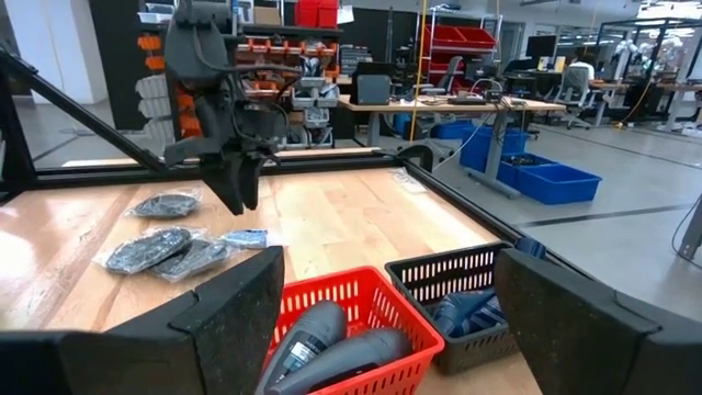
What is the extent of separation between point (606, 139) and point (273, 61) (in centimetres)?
506.2

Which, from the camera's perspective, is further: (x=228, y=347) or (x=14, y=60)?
(x=14, y=60)

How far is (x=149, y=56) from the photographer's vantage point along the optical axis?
2354mm

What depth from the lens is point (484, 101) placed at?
2.722m

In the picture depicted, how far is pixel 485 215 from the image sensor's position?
54.9 centimetres

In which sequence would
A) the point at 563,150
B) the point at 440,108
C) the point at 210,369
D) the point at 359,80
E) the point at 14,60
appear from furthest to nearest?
the point at 563,150
the point at 440,108
the point at 359,80
the point at 14,60
the point at 210,369

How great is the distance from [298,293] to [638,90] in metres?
6.767

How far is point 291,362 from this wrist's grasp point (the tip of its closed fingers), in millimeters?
173

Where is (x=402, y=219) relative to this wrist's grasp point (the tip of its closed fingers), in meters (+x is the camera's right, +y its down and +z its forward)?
(0.067, 0.014, 0.447)

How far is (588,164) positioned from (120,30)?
5.016 metres

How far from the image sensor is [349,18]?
4490mm

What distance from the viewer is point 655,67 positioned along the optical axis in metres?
4.941

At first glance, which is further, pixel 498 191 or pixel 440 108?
pixel 498 191

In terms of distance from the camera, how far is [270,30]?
209.7 centimetres

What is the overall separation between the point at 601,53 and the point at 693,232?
3926 millimetres

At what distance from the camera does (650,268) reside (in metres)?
2.053

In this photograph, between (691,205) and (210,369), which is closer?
(210,369)

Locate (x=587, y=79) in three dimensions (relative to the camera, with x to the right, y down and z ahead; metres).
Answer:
(3.115, -1.585, 4.640)

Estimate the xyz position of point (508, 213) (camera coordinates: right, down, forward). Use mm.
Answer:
(1187, 109, 2684)

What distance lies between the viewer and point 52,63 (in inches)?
155.04

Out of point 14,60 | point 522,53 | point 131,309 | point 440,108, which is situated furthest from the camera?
point 522,53

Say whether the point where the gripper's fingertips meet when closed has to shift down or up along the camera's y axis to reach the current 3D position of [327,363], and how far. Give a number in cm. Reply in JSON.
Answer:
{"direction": "down", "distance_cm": 9.0}

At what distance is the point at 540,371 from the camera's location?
8.2cm

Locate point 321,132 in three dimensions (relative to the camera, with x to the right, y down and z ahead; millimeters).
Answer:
(-207, -452, 2396)

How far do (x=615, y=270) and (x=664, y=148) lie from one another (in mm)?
3963

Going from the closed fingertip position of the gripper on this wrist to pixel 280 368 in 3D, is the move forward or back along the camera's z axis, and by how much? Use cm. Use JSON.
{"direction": "forward", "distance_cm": 13.4}

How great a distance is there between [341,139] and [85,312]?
3.384m
